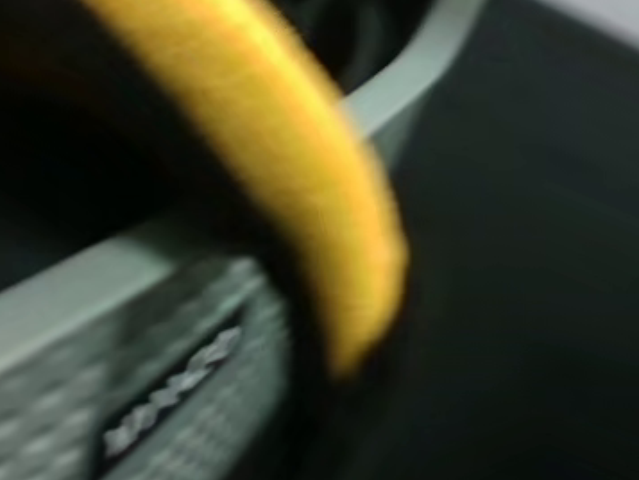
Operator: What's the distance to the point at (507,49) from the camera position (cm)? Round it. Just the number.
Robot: 70
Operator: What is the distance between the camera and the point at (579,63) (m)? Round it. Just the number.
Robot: 0.72
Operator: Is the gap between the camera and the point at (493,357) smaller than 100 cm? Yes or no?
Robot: yes
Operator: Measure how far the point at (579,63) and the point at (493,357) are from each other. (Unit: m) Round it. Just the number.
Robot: 0.37
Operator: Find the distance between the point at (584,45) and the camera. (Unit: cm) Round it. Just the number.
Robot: 76
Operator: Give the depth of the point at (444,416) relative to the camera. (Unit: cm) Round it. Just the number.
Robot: 37
